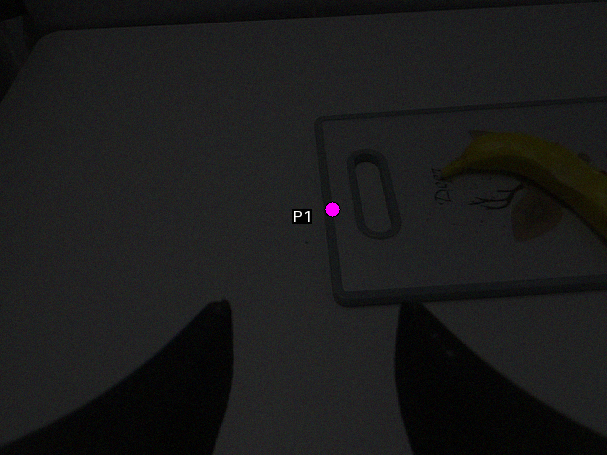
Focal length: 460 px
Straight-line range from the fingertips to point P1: 31.2 centimeters.
